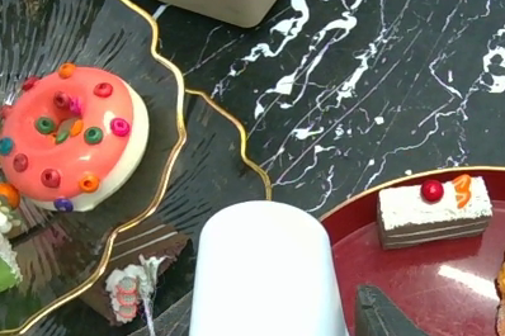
Which way should the pink donut slide to reach the farther side edge of the photo, right or left?
Right
After a left-right mirror of this image, would the pink donut sit in the left or right half?
Right
